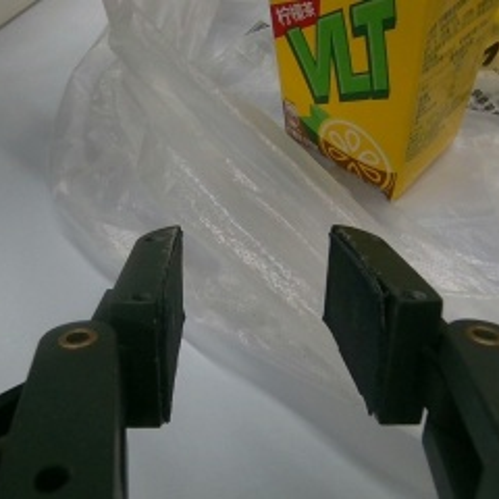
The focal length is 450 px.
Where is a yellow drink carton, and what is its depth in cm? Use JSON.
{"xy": [379, 57], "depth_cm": 14.2}
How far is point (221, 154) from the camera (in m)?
0.218
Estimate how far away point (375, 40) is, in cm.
13.9
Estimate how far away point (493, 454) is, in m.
0.052
